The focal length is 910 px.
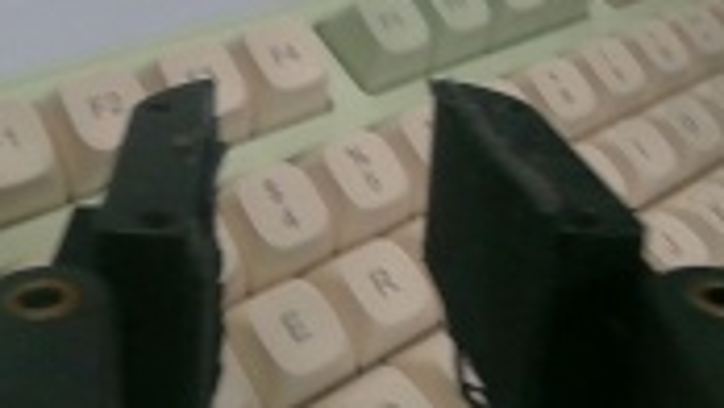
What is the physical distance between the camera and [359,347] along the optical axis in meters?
0.145

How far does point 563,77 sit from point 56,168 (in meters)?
0.110

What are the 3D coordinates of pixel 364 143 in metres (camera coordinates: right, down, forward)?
(0.000, -0.011, 0.163)

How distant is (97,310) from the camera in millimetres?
69

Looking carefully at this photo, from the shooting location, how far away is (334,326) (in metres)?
0.143

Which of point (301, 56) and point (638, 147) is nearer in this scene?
point (301, 56)

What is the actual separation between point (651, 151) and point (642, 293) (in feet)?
0.417

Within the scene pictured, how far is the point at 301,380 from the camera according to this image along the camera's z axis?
0.449 feet

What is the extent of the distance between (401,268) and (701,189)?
0.079m

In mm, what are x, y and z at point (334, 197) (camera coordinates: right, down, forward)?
(-5, -1, 156)

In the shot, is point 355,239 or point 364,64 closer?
point 355,239

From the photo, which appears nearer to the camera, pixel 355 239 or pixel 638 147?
pixel 355 239

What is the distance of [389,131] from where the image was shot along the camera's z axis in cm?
16.8

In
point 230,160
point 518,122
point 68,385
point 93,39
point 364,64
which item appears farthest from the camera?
point 93,39

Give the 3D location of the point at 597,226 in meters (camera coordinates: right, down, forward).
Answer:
(0.019, 0.002, 0.079)

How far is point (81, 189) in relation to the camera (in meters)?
0.142

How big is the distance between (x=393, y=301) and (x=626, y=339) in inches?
2.83

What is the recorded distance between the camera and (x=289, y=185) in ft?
0.497

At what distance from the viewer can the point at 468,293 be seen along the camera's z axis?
97 mm

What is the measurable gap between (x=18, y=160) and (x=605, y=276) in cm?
9.0

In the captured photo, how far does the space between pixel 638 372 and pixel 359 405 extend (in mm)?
65

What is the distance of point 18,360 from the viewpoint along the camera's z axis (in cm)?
6.3

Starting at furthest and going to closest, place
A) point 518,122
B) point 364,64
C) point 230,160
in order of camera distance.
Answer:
point 364,64 → point 230,160 → point 518,122
